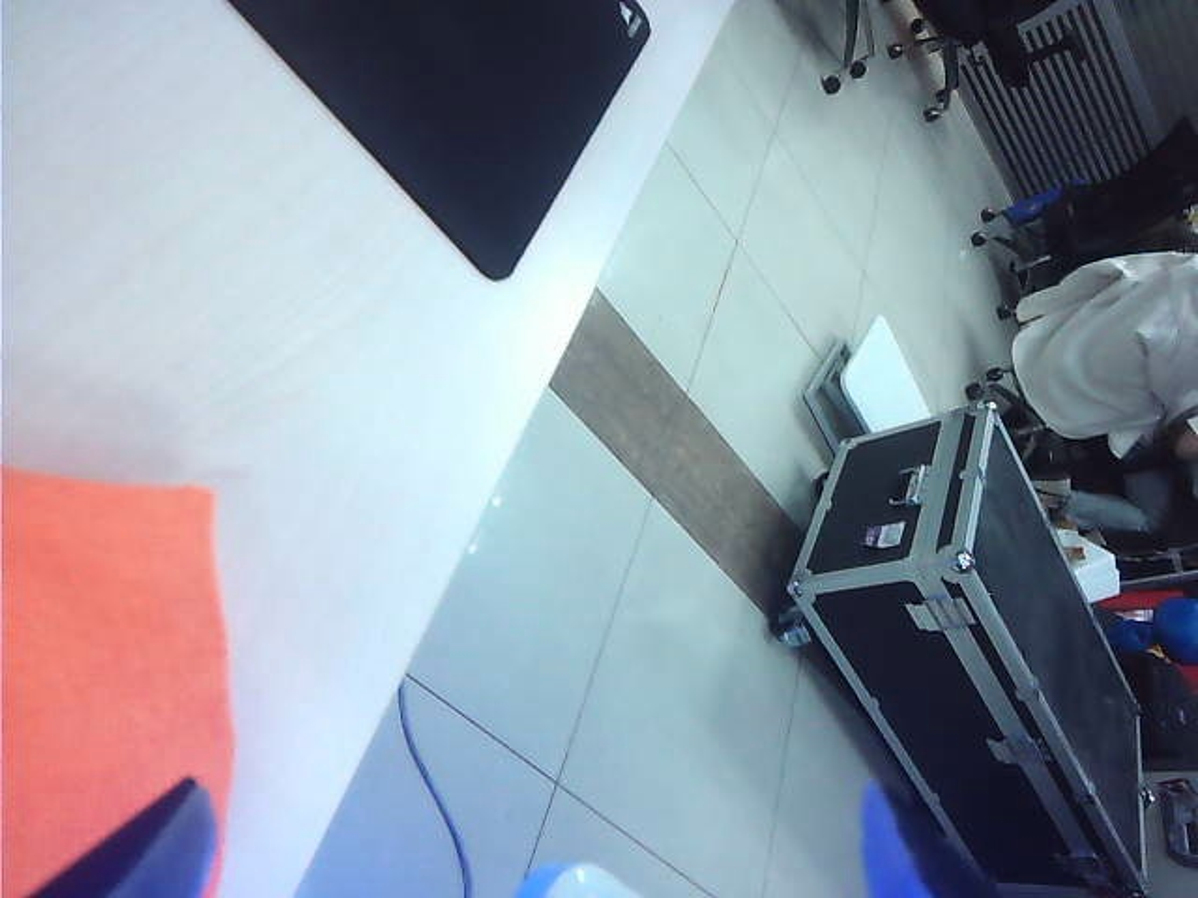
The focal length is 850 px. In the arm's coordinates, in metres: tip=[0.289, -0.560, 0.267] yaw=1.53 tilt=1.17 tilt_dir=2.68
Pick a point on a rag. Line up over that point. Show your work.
Rag: pixel (105, 657)
Spot straight below the gripper: (17, 842)
Error right in the image ≈ 0.007 m
Error up in the image ≈ 0.052 m
Image right, in the arm's axes = (cos(yaw), sin(yaw)) = (cos(1.53), sin(1.53)) = (0.041, 0.999)
Image up, in the arm's axes = (-sin(yaw), cos(yaw)) = (-0.999, 0.041)
Move = error right × image right + error up × image up = 0.007 × (0.041, 0.999) + 0.052 × (-0.999, 0.041) = (-0.052, 0.009) m
Goal = tip + move = (0.289, -0.560) + (-0.052, 0.009) = (0.237, -0.551) m
Length of the move = √((-0.052)² + 0.009²) = 0.053 m
Lined up before moving (within 0.02 m)? 0.053 ≥ 0.02, so no
